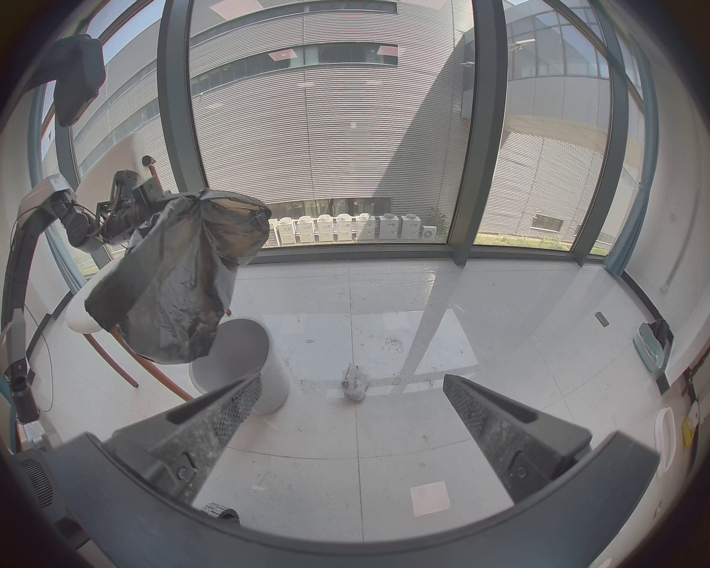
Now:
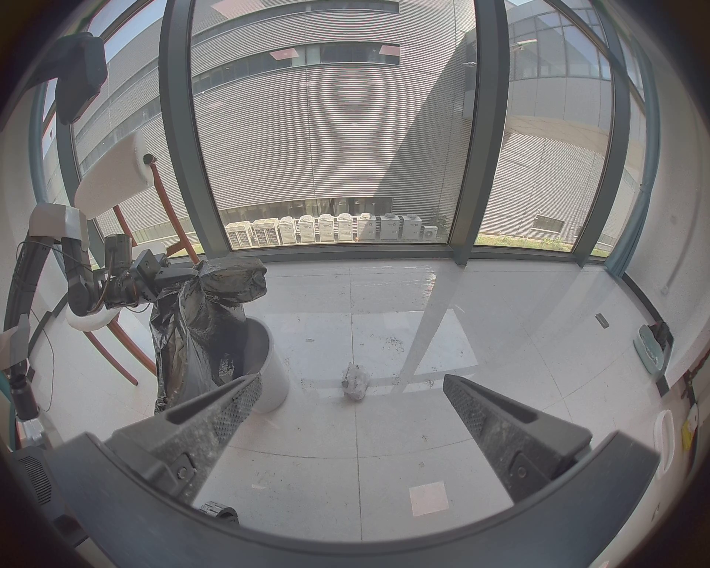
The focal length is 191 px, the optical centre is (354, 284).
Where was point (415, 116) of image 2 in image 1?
[413, 116]
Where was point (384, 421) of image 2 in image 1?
[384, 421]
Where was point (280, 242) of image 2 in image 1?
[279, 243]
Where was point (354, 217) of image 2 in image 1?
[353, 218]
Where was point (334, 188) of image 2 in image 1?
[333, 188]
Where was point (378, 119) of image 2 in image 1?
[376, 119]
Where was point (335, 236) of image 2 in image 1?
[334, 237]
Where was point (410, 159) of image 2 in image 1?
[408, 159]
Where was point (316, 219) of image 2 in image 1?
[315, 219]
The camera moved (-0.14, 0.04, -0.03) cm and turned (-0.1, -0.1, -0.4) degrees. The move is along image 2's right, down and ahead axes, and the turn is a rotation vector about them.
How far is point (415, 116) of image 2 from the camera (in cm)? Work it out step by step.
In image 1: (413, 116)
Lens distortion: too large to triangulate
Depth by eye ≈ 66.7 cm
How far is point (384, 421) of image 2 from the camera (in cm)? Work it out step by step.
In image 1: (384, 421)
Lens distortion: too large to triangulate
Depth by eye ≈ 47.6 cm
